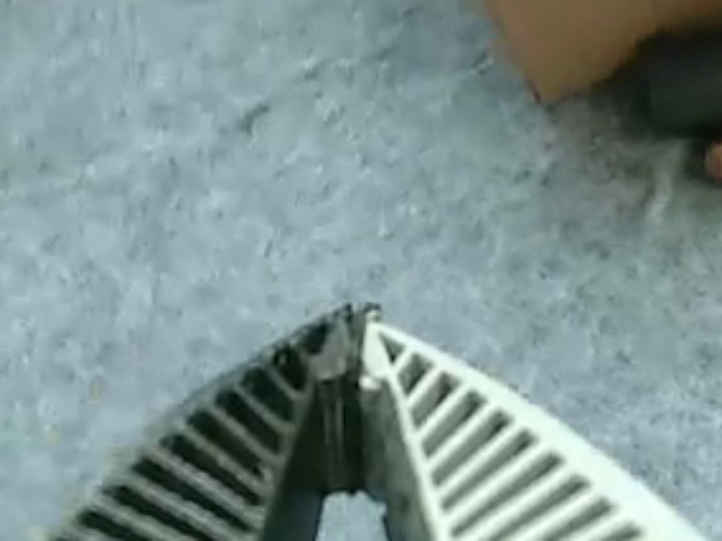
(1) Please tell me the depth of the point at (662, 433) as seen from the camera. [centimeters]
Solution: Estimated at 18.9 centimeters.
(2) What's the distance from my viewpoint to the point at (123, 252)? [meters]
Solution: I'd say 0.245 meters.
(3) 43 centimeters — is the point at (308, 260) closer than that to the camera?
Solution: yes
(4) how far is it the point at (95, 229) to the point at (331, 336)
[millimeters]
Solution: 134 millimeters
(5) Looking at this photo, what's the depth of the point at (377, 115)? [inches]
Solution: Close to 9.0 inches.
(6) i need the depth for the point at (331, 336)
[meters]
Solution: Maybe 0.128 meters.
